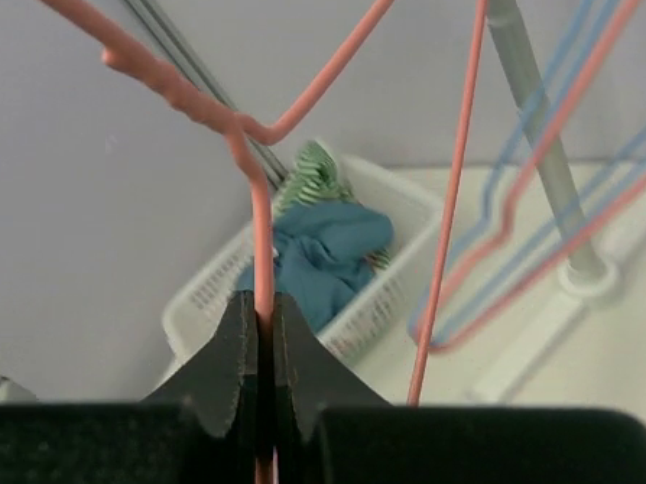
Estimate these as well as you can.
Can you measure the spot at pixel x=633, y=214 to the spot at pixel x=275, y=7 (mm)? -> Approximately 487 mm
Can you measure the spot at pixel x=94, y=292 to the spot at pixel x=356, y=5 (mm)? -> Approximately 537 mm
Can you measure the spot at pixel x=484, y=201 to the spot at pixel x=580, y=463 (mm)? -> Approximately 736 mm
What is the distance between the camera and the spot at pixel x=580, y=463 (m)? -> Approximately 0.033 m
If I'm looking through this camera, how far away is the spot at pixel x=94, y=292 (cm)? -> Approximately 81.2 cm
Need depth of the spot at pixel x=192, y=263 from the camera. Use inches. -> Approximately 37.2 in
